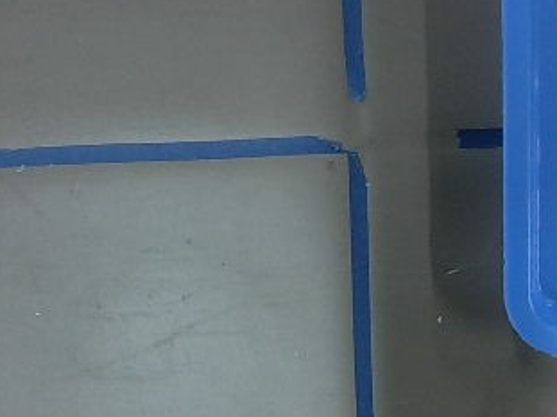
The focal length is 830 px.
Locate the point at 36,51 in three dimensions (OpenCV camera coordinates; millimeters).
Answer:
(-130, -84, 470)

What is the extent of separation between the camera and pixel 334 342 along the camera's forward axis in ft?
1.566

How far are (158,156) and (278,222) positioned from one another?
76 millimetres

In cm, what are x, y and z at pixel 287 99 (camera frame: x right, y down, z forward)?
(0.5, -5.9, 46.2)

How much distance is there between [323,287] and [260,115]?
0.337 ft

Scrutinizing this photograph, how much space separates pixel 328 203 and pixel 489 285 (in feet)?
0.341

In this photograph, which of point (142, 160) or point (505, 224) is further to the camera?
point (142, 160)

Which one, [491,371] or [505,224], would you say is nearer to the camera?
[505,224]

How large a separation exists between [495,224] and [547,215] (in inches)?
1.14

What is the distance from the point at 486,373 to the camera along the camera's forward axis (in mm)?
473

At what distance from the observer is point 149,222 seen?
47.7 centimetres

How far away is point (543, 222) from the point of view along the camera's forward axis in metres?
0.457

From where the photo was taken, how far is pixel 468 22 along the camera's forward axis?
45.0cm

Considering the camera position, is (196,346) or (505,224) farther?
(196,346)

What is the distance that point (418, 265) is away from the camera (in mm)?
468

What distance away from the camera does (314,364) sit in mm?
480

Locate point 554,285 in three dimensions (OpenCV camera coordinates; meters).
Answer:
(0.157, 0.044, 0.461)

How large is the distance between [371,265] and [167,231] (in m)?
0.117

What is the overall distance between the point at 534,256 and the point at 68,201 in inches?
10.34

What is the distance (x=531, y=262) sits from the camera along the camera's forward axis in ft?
1.435

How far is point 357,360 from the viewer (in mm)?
477
